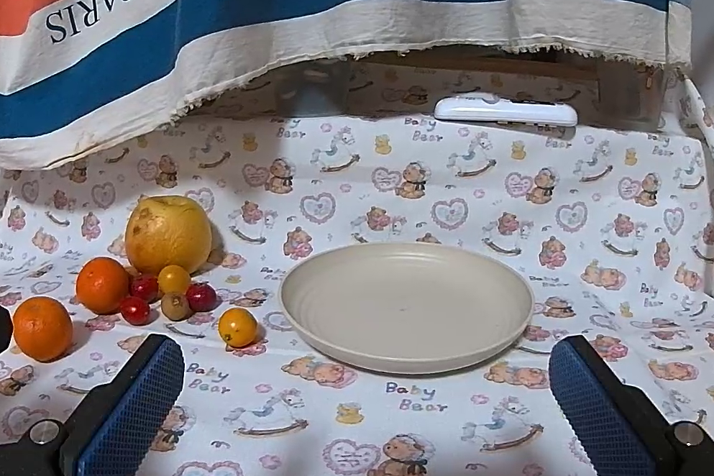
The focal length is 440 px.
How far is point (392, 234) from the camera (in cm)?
44.6
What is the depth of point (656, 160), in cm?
40.3
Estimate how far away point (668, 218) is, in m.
0.405
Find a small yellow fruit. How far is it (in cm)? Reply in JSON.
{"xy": [237, 326], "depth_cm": 28.9}
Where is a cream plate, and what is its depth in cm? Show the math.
Pixel: (373, 307)
Edge pixels: (282, 308), (532, 308)
Apparent size = 532 - 282 = 250 px
Actual size: about 18.4 cm
Distance from the camera = focal length * actual size / apparent size = 440 * 18.4 / 250 = 32.4 cm
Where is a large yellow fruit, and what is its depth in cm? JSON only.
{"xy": [170, 229], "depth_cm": 37.3}
